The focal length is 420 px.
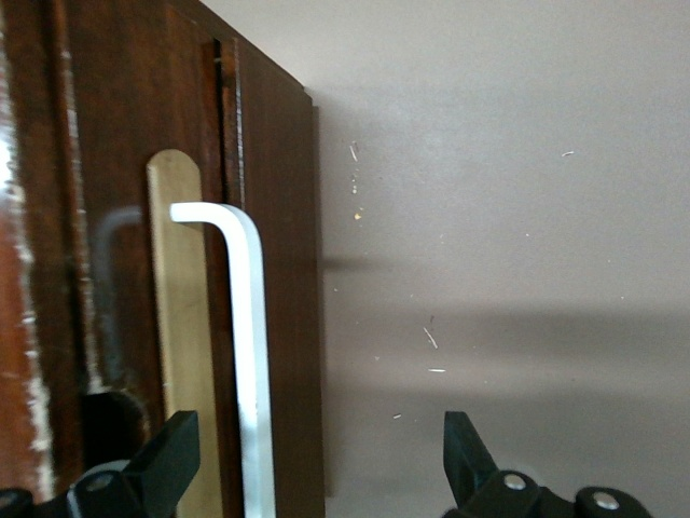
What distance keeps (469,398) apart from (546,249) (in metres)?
0.11

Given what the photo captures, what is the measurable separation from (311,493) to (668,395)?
242 millimetres

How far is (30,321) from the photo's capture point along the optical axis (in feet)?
0.37

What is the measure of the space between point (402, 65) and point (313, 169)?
0.09 meters

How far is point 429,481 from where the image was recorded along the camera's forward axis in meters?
0.31

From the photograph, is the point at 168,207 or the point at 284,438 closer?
the point at 168,207

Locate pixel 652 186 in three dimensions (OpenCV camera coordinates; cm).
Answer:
(18.1, -4.6, 24.6)

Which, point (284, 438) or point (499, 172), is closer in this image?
point (284, 438)

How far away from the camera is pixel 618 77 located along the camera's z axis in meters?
0.24

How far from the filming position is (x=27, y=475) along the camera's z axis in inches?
4.72

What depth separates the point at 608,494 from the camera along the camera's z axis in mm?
95

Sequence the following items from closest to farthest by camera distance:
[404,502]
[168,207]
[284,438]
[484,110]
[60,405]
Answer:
[60,405] < [168,207] < [284,438] < [484,110] < [404,502]

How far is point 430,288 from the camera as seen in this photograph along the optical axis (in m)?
0.29

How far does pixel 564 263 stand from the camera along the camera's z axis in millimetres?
264

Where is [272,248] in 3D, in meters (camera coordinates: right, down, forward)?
(-0.041, -0.008, 0.225)

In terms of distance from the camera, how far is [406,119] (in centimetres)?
28.0

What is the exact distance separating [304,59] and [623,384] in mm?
304

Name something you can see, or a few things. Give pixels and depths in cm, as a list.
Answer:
- bar (243, 356): 15.5 cm
